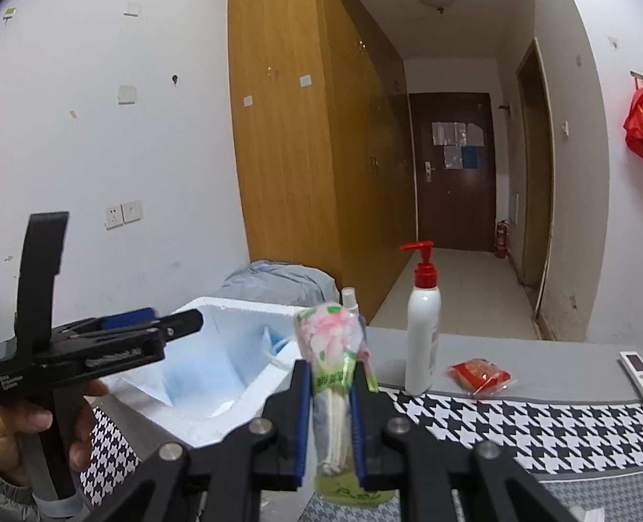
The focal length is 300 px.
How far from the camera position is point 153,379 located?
25.1 centimetres

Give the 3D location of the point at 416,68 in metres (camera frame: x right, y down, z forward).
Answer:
(1.189, -2.527, 3.098)

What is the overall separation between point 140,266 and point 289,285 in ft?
2.313

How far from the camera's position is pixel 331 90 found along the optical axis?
1319mm

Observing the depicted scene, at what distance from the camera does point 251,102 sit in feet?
4.742

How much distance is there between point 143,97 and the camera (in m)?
1.001

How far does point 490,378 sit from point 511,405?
0.049 meters

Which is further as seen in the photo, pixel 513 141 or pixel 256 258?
pixel 513 141

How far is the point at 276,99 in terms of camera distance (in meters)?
1.379

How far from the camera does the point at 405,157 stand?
3.045 meters

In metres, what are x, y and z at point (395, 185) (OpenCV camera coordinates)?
(0.664, -0.697, 2.583)

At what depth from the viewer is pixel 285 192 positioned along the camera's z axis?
1.527m

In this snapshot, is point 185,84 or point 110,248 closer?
point 110,248

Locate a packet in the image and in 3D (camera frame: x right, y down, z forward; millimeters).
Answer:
(335, 350), at (5, 34, 108)

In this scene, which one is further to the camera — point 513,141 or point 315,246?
point 513,141

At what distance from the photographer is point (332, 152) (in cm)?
136.5

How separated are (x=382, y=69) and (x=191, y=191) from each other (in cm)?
198.1

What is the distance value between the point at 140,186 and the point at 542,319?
244.1 centimetres
